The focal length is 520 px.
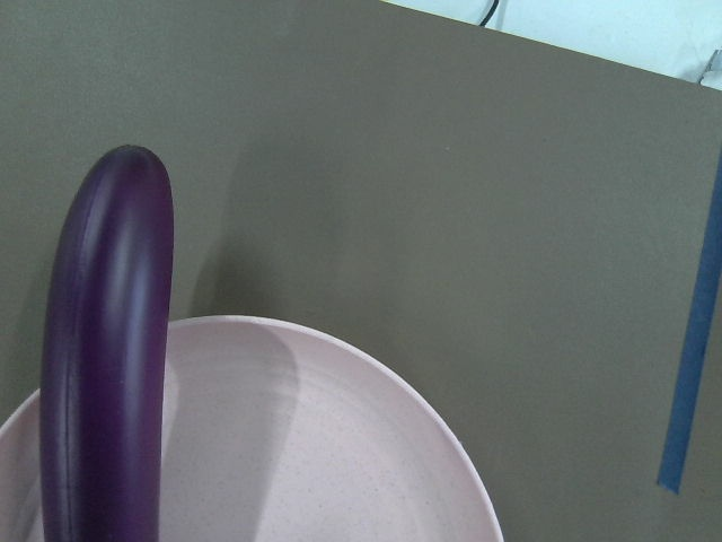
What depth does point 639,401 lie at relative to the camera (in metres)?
0.241

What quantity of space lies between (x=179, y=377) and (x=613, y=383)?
0.197 m

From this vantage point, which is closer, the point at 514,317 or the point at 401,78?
the point at 514,317

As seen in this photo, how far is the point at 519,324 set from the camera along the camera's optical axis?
24.8 centimetres

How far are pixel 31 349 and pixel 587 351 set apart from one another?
10.41 inches

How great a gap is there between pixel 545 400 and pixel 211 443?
0.501 feet

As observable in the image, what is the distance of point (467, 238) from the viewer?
10.06 inches

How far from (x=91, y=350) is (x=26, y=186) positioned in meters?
0.134

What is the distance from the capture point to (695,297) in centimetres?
24.8

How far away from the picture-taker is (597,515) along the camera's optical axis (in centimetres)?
23.3

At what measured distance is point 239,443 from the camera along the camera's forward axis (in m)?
0.233

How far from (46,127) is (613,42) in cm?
37.6

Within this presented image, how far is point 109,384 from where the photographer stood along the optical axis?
0.183 m

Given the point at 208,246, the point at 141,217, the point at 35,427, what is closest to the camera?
the point at 141,217

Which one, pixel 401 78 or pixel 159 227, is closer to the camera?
pixel 159 227

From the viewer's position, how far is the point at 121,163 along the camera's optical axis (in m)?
0.201

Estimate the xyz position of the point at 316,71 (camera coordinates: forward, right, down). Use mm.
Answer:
(272, -23, -105)

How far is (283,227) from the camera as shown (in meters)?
0.258

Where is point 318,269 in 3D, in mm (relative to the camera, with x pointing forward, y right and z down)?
(255, -21, -2)

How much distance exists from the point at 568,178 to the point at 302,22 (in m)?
0.159

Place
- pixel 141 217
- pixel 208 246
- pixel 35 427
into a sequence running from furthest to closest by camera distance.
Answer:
1. pixel 208 246
2. pixel 35 427
3. pixel 141 217

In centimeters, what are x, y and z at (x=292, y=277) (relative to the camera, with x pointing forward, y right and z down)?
(25.4, -3.3, 0.1)
